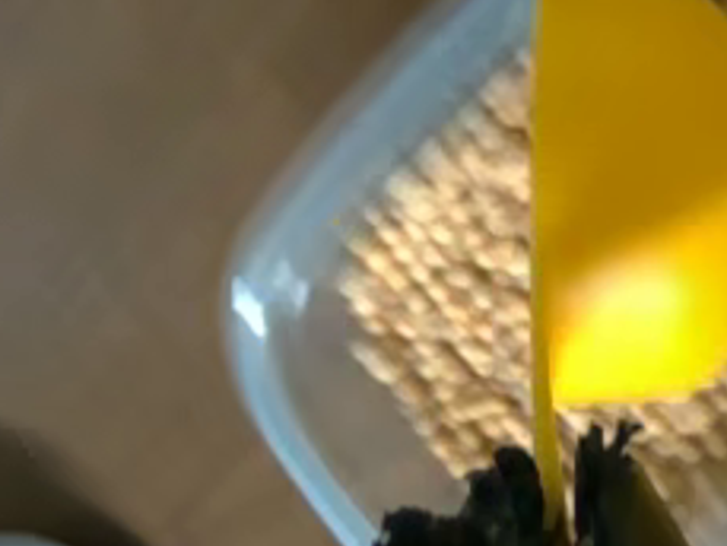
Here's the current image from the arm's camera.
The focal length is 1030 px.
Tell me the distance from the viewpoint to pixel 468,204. 210 millimeters
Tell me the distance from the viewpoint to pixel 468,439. 234 millimeters
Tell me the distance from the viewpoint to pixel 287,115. 291 millimeters
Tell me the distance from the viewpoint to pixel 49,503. 392 millimeters
